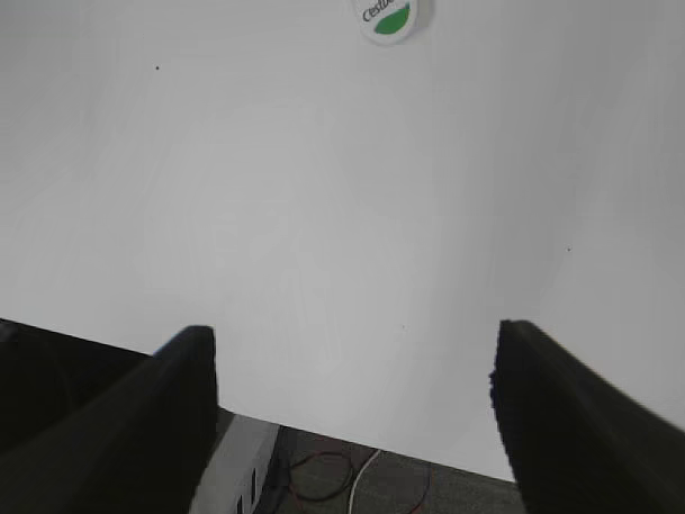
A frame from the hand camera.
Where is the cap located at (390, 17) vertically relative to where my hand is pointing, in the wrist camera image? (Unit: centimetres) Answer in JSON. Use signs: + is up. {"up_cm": 6.4}
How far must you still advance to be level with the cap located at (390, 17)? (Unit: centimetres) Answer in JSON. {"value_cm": 19.0}
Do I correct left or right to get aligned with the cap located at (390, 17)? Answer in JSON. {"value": "right"}
